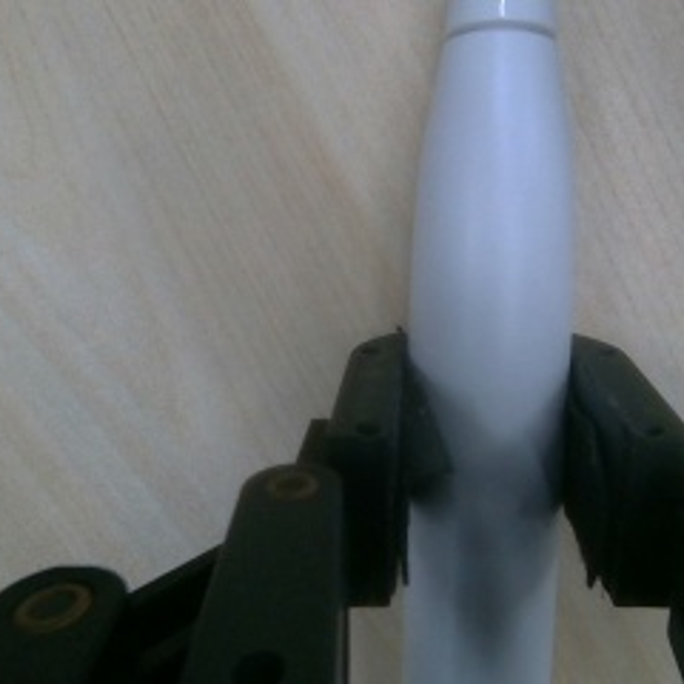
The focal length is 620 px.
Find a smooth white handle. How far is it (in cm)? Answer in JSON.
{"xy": [488, 320], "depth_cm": 8.1}
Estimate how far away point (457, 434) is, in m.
0.084
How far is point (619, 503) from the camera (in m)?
0.074
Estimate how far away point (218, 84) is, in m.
0.104
